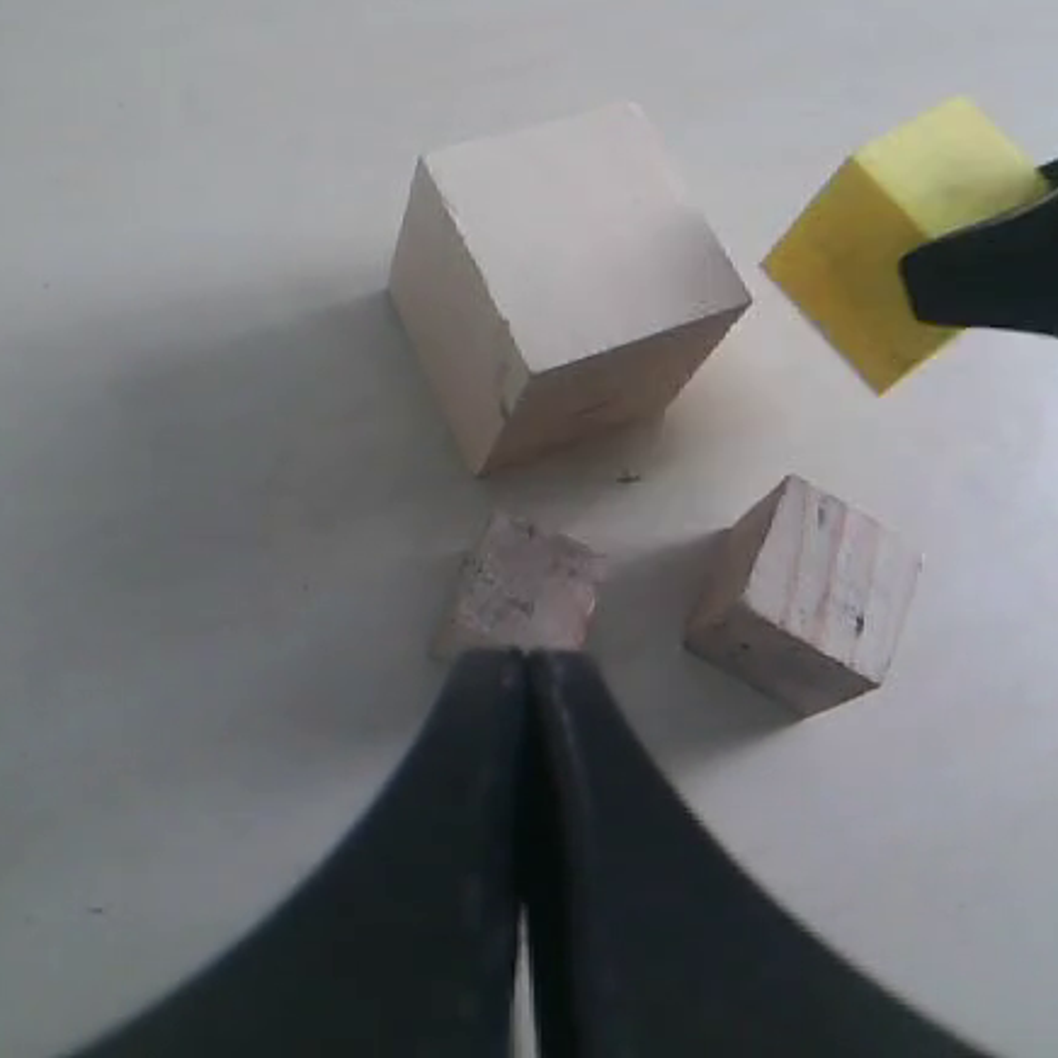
Input: Check whether the width of the smallest cube located at (x=801, y=610) is under 100 millimetres. Return a boolean.
Output: true
Input: For a two-finger grasp, how wide is the base cube located at (x=564, y=287)?
Output: 106 millimetres
Input: depth from camera for the base cube located at (x=564, y=287)
Output: 353 millimetres
Input: depth of the smallest cube located at (x=801, y=610)
Output: 359 millimetres
Input: How distant is the base cube located at (x=564, y=287) from the smallest cube located at (x=801, y=610)?
Output: 120 millimetres
